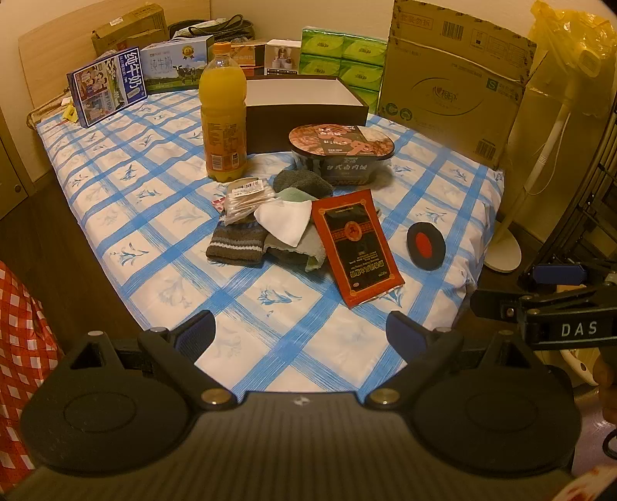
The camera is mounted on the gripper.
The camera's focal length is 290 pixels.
closest to lens, the large cardboard box at <459, 81> or the instant meal bowl at <341, 152>:
instant meal bowl
d(pixel <494, 278>, the cotton swab pack at <248, 200>) (millimetres):
1103
more distant of the orange juice bottle at <223, 112> / the grey-green towel at <304, 251>:
orange juice bottle
pixel <160, 69> camera range (millimetres):
868
distance camera to pixel <144, 200> (millimetres):
510
